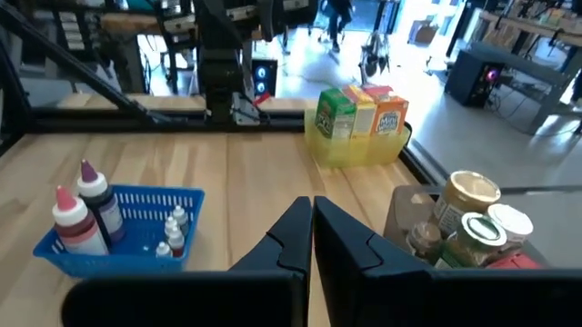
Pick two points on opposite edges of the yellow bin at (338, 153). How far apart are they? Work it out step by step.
Actual span ~ 19.0 cm
Edge pixels: (306, 137), (401, 150)
Span in the image = sqrt((401 - 306)**2 + (150 - 137)**2) = 96 px
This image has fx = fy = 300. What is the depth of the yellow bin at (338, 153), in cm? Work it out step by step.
Distance = focal length * actual span / span in the image = 300 * 19.0 / 96 = 59.4 cm
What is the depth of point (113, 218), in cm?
35.9
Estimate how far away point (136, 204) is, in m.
0.398
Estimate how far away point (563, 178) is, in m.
2.194
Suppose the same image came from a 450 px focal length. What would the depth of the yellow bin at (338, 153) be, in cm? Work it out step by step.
Distance = focal length * actual span / span in the image = 450 * 19.0 / 96 = 89.1 cm
